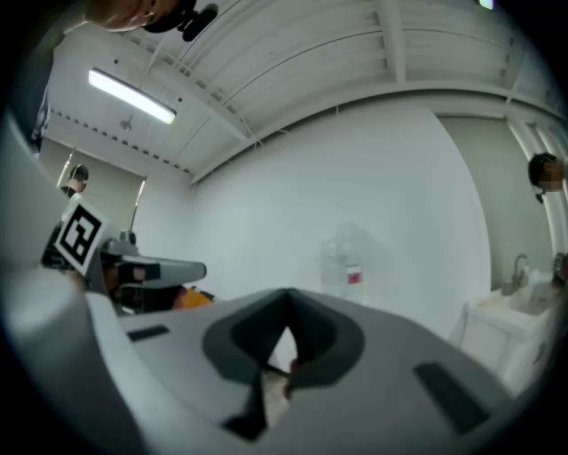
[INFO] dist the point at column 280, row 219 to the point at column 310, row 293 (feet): 3.7
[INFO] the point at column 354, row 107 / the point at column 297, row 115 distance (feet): 2.0
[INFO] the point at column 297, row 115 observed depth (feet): 4.0
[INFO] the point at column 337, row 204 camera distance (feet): 3.2
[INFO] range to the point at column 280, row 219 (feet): 4.0
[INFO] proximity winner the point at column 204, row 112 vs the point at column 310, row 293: point at column 310, row 293
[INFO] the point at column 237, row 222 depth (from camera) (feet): 4.9
